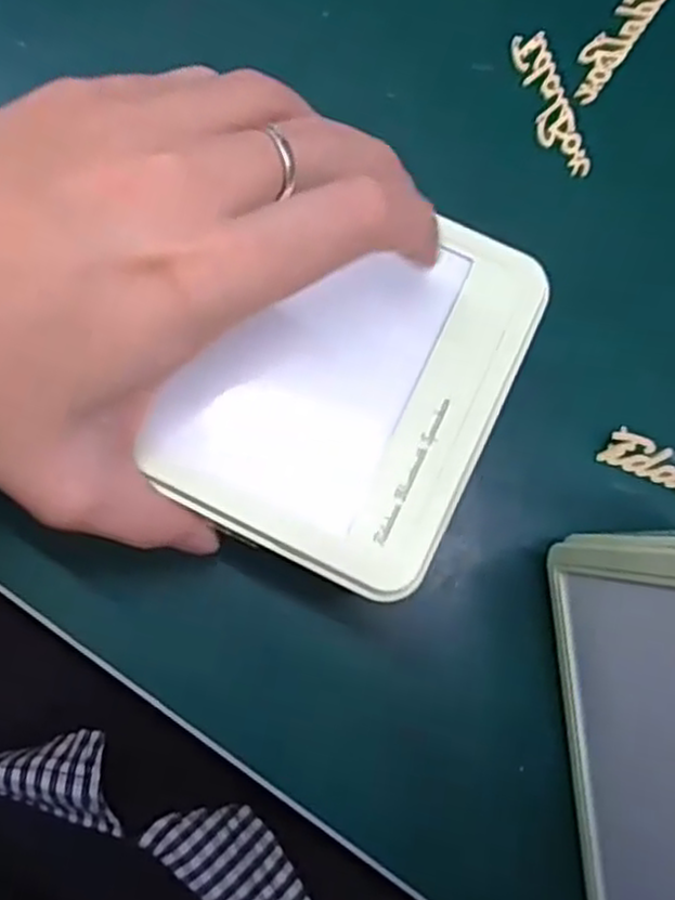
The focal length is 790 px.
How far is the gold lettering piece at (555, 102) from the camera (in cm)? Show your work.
Endpoints: (526, 38), (572, 177)
Actual size ≈ 5.2 cm
Apparent size = sqrt((572 - 526)^2 + (177 - 38)^2) = 146 px
Distance from the camera = focal length * actual size / apparent size = 790 * 5.2 / 146 = 28.1 cm
